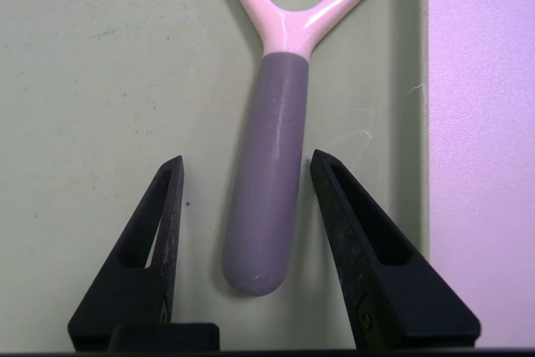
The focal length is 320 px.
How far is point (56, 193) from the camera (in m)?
0.153
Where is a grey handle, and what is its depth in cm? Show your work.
Pixel: (260, 228)
Edges: (238, 168), (298, 178)
Size in the image = sqrt((298 - 238)**2 + (178 - 168)**2) = 61 px
Physical size ~ 2.4 cm
Depth = focal length * physical size / size in the image = 320 * 2.4 / 61 = 12.6 cm
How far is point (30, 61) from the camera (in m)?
0.156
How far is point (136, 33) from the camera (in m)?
0.151
